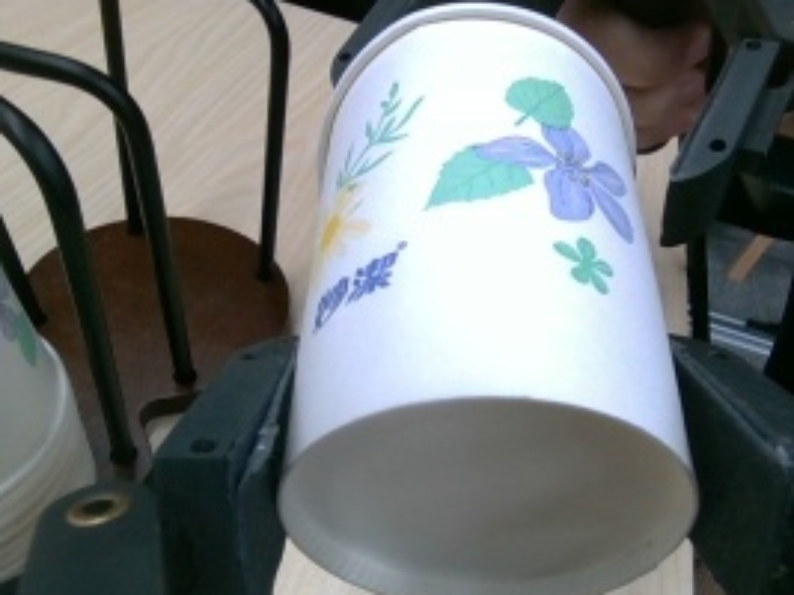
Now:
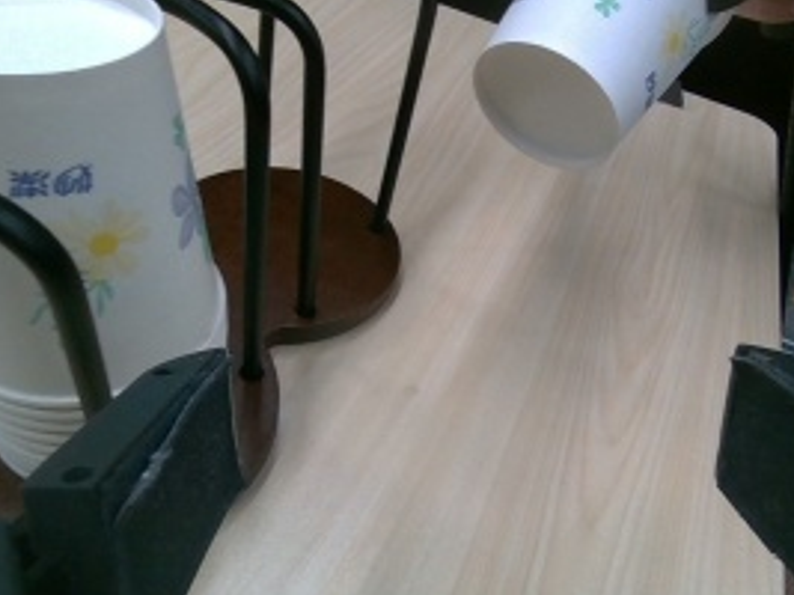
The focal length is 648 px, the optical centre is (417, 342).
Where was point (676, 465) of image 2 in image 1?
hidden
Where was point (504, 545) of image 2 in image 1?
out of view
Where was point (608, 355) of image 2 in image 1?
hidden
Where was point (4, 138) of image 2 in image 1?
out of view
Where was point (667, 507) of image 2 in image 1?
hidden
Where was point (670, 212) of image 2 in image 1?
hidden
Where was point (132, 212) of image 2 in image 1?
out of view
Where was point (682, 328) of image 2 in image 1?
hidden
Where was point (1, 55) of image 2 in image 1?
out of view
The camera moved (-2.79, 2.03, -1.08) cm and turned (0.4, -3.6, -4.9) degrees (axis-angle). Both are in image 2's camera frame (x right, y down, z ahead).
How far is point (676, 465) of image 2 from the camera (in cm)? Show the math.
Same point in image 1: hidden, so can't triangulate
Depth ≈ 25.2 cm
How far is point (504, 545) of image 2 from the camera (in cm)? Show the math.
Same point in image 1: out of view, so can't triangulate
Depth ≈ 21.6 cm
